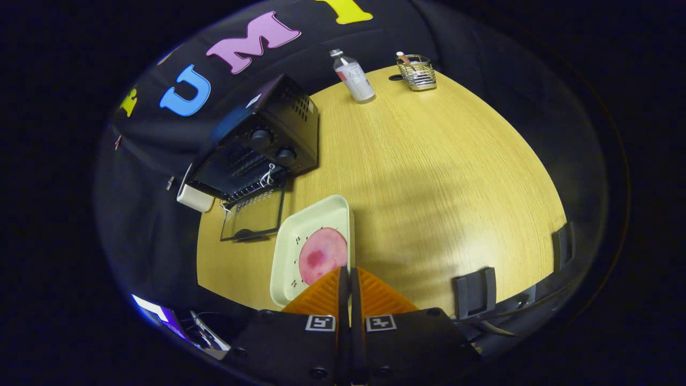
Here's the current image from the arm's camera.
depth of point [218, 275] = 43.0 centimetres
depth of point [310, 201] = 34.0 centimetres
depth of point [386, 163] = 28.4 centimetres
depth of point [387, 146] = 30.0 centimetres
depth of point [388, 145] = 30.0 centimetres
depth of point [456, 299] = 14.1 centimetres
